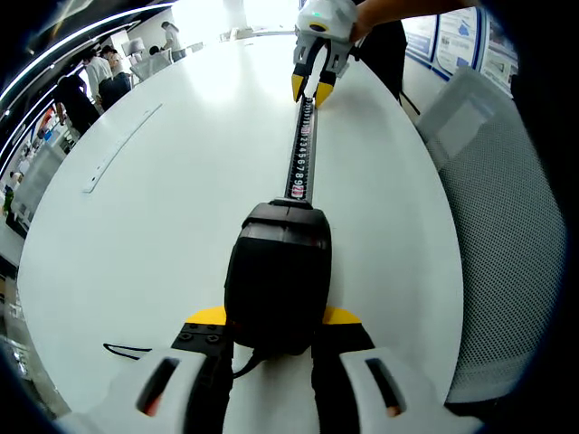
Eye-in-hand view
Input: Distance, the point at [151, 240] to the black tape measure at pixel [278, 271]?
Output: I get 16.9cm.
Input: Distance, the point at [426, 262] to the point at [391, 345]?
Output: I get 8.7cm.
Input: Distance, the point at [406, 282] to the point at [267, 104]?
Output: I get 33.0cm.
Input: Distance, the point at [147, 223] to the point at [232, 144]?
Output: I get 14.8cm.
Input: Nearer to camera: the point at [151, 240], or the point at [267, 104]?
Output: The point at [151, 240] is nearer the lens.
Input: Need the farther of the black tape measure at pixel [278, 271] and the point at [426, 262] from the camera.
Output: Probably the point at [426, 262].
